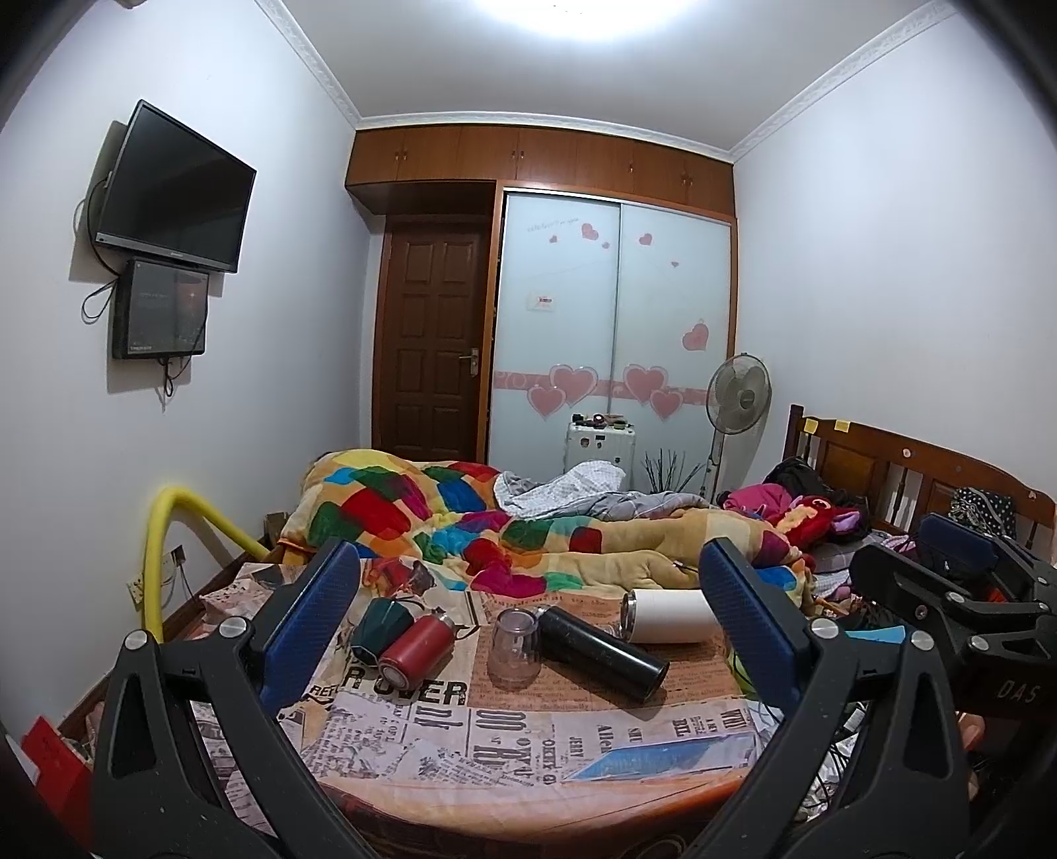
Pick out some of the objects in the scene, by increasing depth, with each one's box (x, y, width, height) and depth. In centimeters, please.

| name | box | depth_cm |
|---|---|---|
| red bottle | [378, 608, 78, 83] | 41.9 |
| black tumbler | [538, 607, 132, 96] | 43.2 |
| clear glass cup | [488, 608, 52, 83] | 45.8 |
| dark green cup | [349, 597, 65, 70] | 47.9 |
| colorful patchwork blanket | [281, 449, 530, 156] | 115.0 |
| electric fan | [701, 354, 71, 149] | 188.8 |
| brown wooden door | [346, 128, 59, 56] | 208.7 |
| brown wooden door | [398, 125, 62, 55] | 210.1 |
| brown wooden door | [453, 125, 66, 55] | 211.4 |
| brown wooden door | [517, 127, 62, 57] | 212.8 |
| white suitcase | [564, 421, 72, 68] | 213.9 |
| brown wooden door | [573, 133, 61, 60] | 214.3 |
| brown wooden door | [633, 142, 53, 61] | 216.1 |
| brown wooden door | [684, 153, 51, 63] | 218.2 |
| brown wooden door | [373, 225, 115, 236] | 292.0 |

